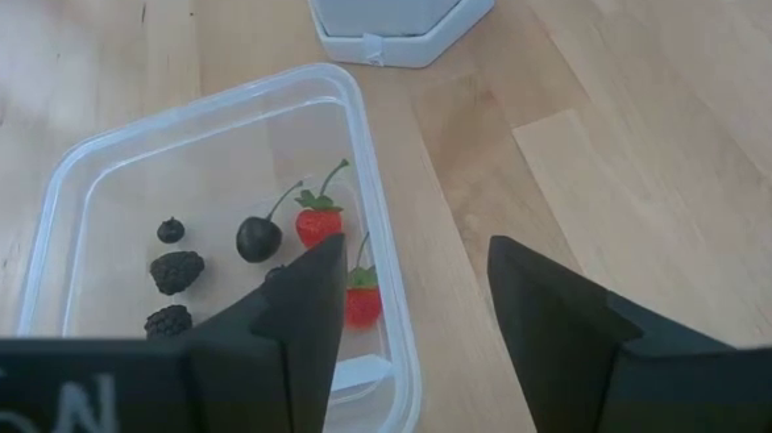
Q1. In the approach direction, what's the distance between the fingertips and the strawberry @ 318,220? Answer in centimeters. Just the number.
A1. 10.9

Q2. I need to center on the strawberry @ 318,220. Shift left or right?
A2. left

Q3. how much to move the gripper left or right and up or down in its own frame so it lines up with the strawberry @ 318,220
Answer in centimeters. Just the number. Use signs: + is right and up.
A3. -4.1, -3.5

